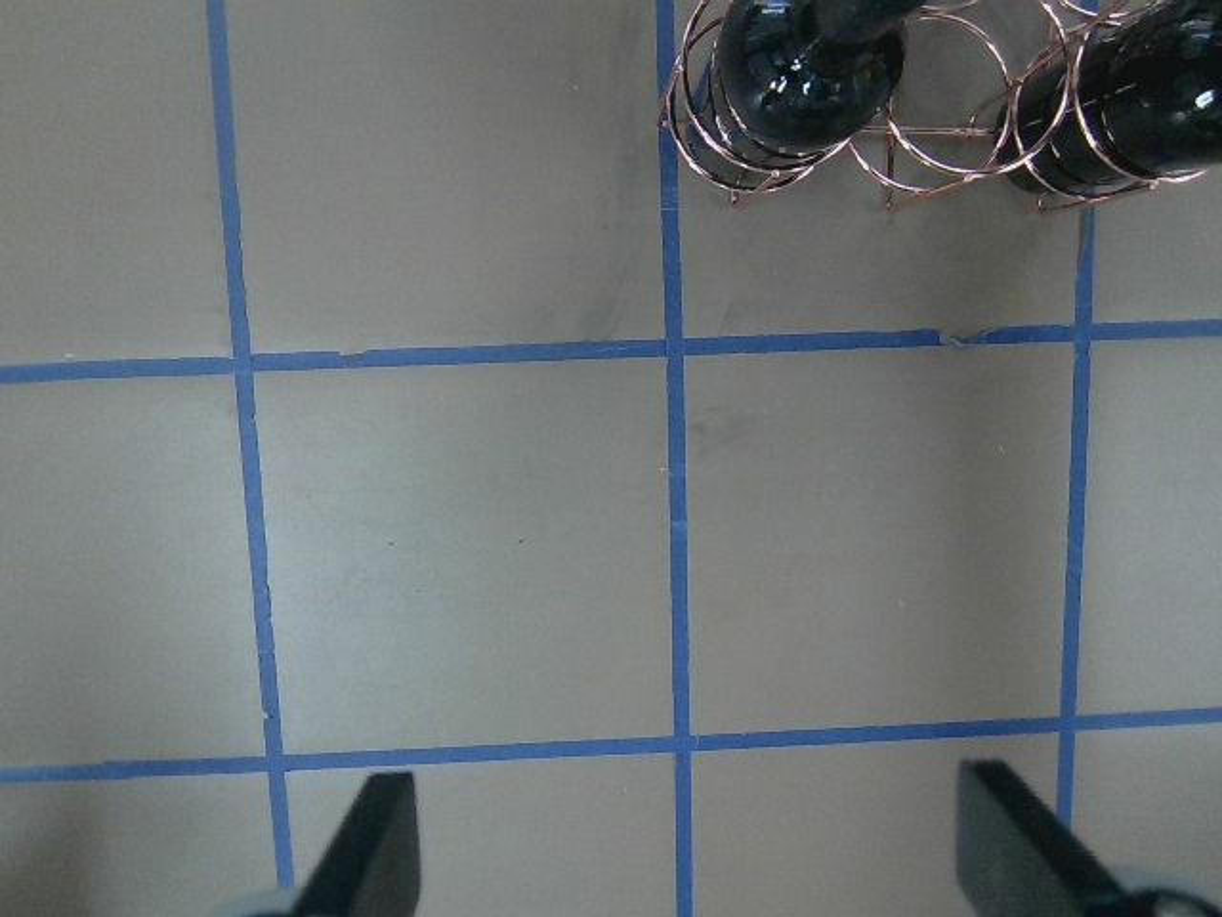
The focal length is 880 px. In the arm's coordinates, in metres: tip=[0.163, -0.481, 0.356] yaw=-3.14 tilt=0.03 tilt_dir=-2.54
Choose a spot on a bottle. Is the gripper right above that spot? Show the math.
Bottle: at (1152, 71)
Where the gripper would land: (623, 511)
Offset right in the picture ≈ 0.212 m
Offset up in the picture ≈ 0.196 m
Picture right, in the arm's axes = (cos(yaw), sin(yaw)) = (cos(-3.14), sin(-3.14)) = (-1.000, -0.002)
Picture up, in the arm's axes = (-sin(yaw), cos(yaw)) = (0.002, -1.000)
Move = offset right × picture right + offset up × picture up = 0.212 × (-1.000, -0.002) + 0.196 × (0.002, -1.000) = (-0.212, -0.196) m
Target = tip + move = (0.163, -0.481) + (-0.212, -0.196) = (-0.049, -0.677) m
Length of the move = √((-0.212)² + (-0.196)²) = 0.289 m
Lined up (within 0.02 m)? 0.289 ≥ 0.02, so no
